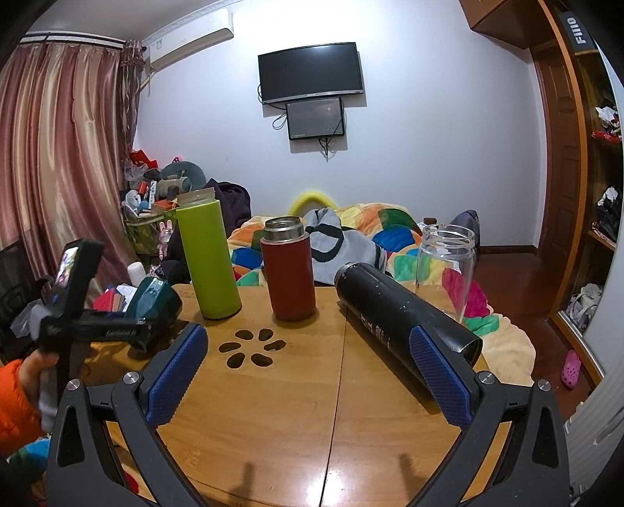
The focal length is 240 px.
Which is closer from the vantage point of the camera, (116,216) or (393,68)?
(393,68)

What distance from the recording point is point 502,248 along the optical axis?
1.687 metres

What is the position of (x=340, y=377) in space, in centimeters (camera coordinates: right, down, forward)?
(3.3, 11.6, 21.5)

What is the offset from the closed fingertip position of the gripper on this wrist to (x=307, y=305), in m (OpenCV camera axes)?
(0.000, 0.024, 0.181)

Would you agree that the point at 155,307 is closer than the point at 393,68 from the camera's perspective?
Yes

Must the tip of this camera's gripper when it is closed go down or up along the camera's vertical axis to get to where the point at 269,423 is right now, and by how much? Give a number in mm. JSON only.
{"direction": "down", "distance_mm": 102}

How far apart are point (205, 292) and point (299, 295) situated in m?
0.133

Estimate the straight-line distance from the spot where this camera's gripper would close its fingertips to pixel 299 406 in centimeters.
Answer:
10.9

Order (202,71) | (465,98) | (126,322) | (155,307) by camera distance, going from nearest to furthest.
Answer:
(126,322), (155,307), (465,98), (202,71)

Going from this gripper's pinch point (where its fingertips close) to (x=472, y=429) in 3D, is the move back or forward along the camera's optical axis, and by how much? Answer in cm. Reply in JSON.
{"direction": "back", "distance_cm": 8.8}

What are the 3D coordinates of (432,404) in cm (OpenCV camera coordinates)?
(11.2, 12.9, 16.4)

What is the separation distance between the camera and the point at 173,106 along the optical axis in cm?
163.0

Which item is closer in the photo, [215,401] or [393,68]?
[215,401]

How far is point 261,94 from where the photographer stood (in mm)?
1490

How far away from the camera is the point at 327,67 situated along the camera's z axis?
1.338 meters

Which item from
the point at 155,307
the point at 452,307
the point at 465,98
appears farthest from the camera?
the point at 465,98

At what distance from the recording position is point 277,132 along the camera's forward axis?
165.9 centimetres

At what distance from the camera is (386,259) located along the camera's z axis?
62.6cm

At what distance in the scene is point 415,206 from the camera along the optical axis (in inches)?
67.55

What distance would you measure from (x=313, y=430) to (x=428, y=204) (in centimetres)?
189.3

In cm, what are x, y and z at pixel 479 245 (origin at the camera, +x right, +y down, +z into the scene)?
(137.6, -11.4, 155.7)

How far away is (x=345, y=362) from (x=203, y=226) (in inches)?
9.26

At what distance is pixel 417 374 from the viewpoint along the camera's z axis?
175 mm

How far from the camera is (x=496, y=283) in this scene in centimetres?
135.9

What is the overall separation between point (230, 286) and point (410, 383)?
0.855 feet

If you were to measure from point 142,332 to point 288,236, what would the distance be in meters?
0.205

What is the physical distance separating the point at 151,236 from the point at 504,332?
2.097 meters
